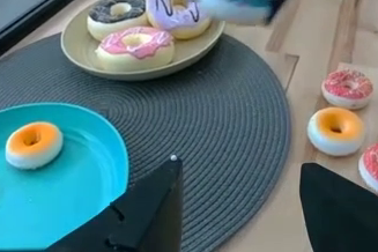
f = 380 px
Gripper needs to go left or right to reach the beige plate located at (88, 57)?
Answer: left
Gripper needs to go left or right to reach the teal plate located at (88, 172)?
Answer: left
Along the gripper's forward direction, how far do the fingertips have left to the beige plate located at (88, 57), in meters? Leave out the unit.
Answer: 0.337
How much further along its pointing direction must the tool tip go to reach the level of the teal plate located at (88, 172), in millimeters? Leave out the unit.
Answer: 186
